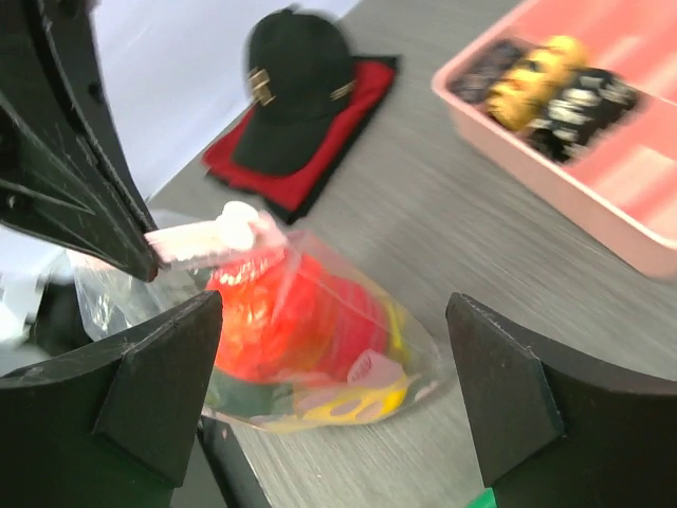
[request] Is it the case that the spot at pixel x=249, y=307 lies farther from the camera than the spot at pixel x=391, y=257? Answer yes or no.
[reply] no
[request] How do the spot at pixel x=600, y=339 and the spot at pixel x=381, y=96 compare, which is closer to the camera?
[reply] the spot at pixel x=600, y=339
[request] What's the z-distance of the spot at pixel x=485, y=163 from the camera? Measure in centimeters.
[reply] 48.3 cm
[request] How far is the spot at pixel x=215, y=457 from where the picture was taken? Measure in centimeters.
[reply] 46.7 cm
[request] How far is the spot at pixel x=297, y=468 from where the picture was taken? Measure in centimeters.
[reply] 41.4 cm
[request] Distance of the spot at pixel x=215, y=457 relative to the spot at pixel x=485, y=163? Measure in centimeters.
[reply] 45.9 cm
